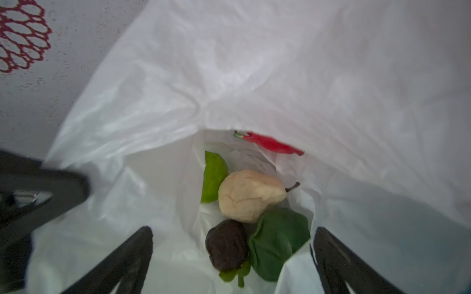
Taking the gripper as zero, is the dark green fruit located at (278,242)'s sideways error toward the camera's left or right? right
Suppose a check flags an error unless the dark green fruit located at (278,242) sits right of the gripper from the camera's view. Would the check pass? yes
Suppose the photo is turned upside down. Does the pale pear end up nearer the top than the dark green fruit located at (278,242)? no
